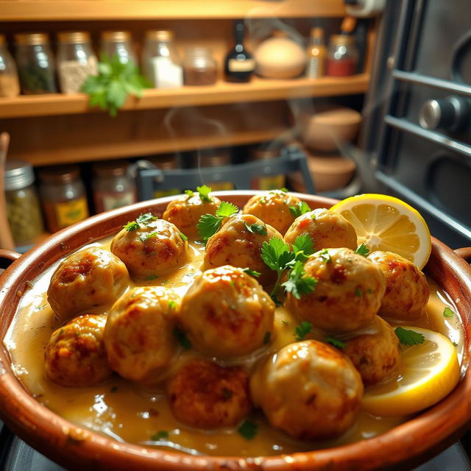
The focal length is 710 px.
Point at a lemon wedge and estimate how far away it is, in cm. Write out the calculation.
Position in the image: (416, 377)
Opposite edges: (373, 414), (452, 345)
Size in pixels = sqrt((452 - 373)**2 + (414 - 345)**2) = 105 px
Physical size ~ 4.3 cm
Distance = focal length * physical size / size in pixels = 710 * 4.3 / 105 = 29.1 cm
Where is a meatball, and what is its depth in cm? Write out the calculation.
Position in the image: (307, 390)
Opposite edges: (252, 377), (359, 403)
Size in pixels = sqrt((359 - 252)**2 + (403 - 377)**2) = 110 px
Physical size ~ 4.3 cm
Distance = focal length * physical size / size in pixels = 710 * 4.3 / 110 = 27.8 cm
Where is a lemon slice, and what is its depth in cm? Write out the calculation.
Position in the image: (388, 226)
Opposite edges: (341, 201), (430, 249)
Size in pixels = sqrt((430 - 341)**2 + (249 - 201)**2) = 101 px
Physical size ~ 5.1 cm
Distance = focal length * physical size / size in pixels = 710 * 5.1 / 101 = 35.9 cm
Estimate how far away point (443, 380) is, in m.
0.29
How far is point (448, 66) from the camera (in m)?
0.47
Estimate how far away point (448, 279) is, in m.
0.34
